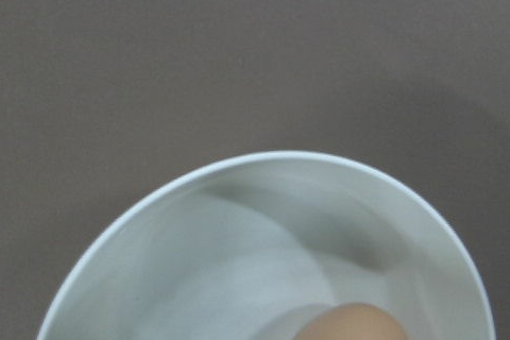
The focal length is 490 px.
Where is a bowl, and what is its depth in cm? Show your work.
Position in the image: (270, 159)
Edges: (81, 259), (471, 259)
Span in pixels = 471 - 81 = 390 px
Physical span ~ 10.6 cm
Depth = focal length * physical span / span in pixels = 490 * 10.6 / 390 = 13.3 cm
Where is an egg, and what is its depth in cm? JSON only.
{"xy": [349, 338], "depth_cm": 14.6}
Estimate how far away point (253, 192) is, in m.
0.163
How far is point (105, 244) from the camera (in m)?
0.141
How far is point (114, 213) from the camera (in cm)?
15.9
